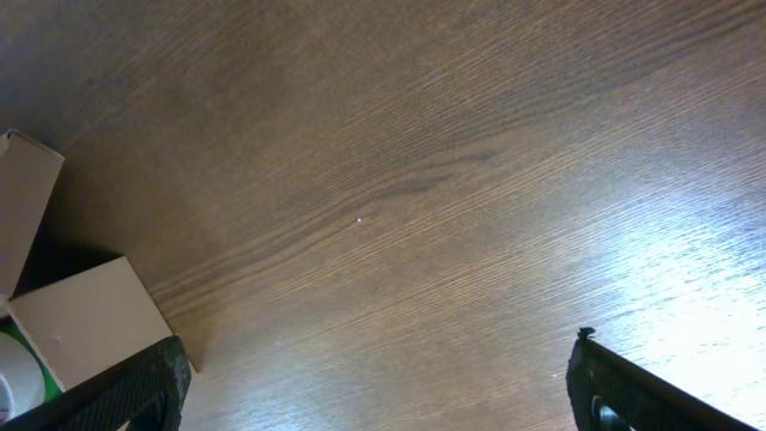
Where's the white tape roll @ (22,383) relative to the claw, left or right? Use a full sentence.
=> To center on the white tape roll @ (22,383), the arm must translate left.
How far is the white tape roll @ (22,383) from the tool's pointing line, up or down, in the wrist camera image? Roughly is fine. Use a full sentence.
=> Relative to where the jaws point in the wrist view, the white tape roll @ (22,383) is 20 cm down.
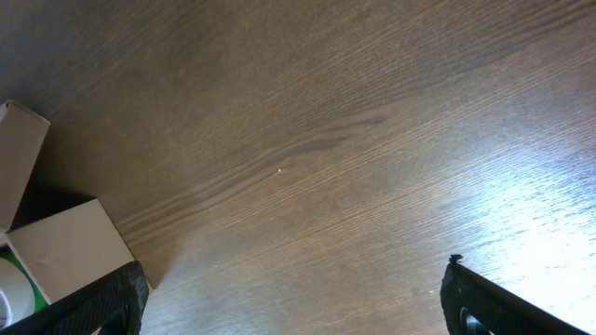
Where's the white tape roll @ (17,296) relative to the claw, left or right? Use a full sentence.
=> To center on the white tape roll @ (17,296), the arm must translate left.
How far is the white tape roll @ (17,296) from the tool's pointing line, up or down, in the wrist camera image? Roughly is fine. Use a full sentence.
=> Relative to where the jaws point in the wrist view, the white tape roll @ (17,296) is 20 cm down.
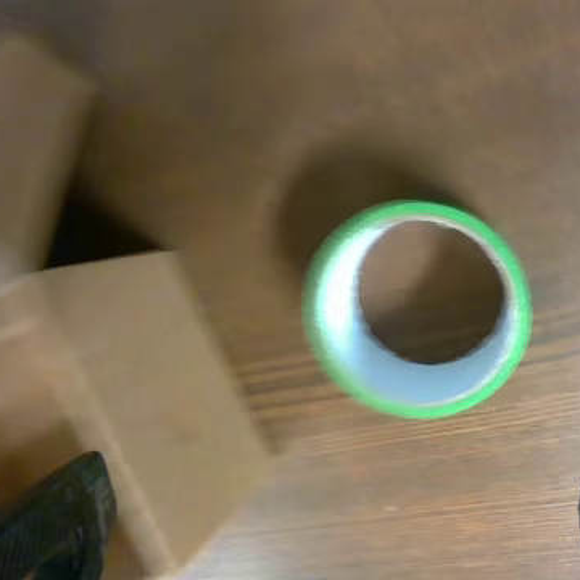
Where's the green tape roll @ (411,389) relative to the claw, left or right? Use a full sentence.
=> To center on the green tape roll @ (411,389), the arm must translate right.
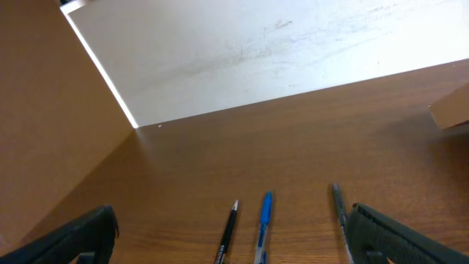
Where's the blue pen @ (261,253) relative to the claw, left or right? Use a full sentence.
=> To center on the blue pen @ (261,253), the arm must translate right.
